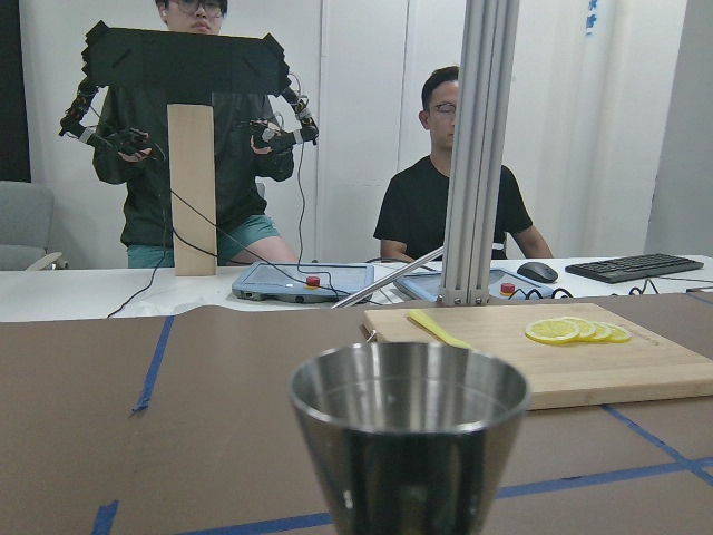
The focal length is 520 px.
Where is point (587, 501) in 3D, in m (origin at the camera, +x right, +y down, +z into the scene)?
(0.152, 0.152, 0.341)

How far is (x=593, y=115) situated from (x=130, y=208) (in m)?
2.174

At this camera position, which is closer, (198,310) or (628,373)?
(628,373)

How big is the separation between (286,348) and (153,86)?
837 mm

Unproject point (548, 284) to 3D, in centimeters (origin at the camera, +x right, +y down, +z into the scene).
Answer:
(47.3, 3.5, 128.0)

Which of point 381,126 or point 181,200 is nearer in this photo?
point 181,200

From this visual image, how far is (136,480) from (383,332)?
11.91 inches

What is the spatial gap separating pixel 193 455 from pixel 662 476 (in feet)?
1.104

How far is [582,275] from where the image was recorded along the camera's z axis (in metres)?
1.380

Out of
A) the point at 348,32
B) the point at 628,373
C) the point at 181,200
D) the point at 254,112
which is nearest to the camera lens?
the point at 628,373

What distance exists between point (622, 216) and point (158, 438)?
2548 mm

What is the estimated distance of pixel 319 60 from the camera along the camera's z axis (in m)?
2.461

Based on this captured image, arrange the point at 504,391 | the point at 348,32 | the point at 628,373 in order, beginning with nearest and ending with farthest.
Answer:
1. the point at 504,391
2. the point at 628,373
3. the point at 348,32

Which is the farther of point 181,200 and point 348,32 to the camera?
point 348,32

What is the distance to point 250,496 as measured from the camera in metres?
0.334

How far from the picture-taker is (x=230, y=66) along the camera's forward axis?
1162 mm

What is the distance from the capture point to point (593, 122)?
2563mm

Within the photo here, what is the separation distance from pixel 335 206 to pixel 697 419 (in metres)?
2.289

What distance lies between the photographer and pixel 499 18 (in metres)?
0.644

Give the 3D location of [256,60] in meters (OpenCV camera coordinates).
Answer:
(-0.227, -0.474, 1.171)

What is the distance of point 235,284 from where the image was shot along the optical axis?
1095 mm

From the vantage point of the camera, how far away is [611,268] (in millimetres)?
1400

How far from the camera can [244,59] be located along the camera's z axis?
116.4cm
